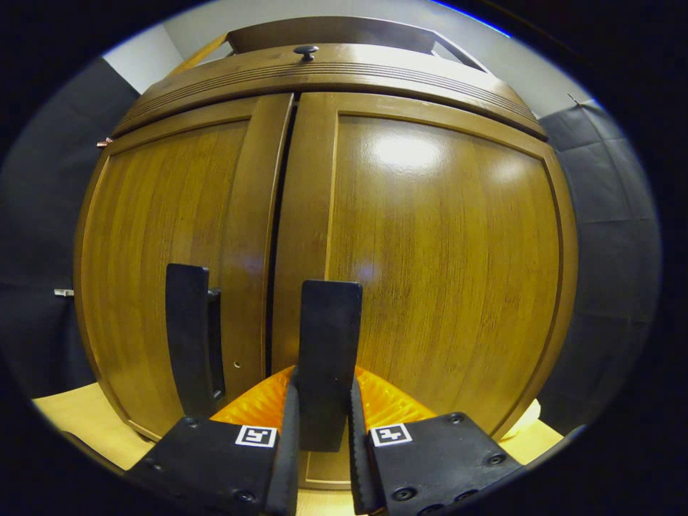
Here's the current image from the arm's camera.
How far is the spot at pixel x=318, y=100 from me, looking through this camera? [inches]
6.0 in.
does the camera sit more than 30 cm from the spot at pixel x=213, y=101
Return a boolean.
False
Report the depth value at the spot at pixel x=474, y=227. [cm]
14.5 cm.
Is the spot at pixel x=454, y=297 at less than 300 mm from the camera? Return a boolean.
True
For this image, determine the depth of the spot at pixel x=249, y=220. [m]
0.146 m.
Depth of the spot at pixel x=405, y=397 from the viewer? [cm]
9.0 cm.
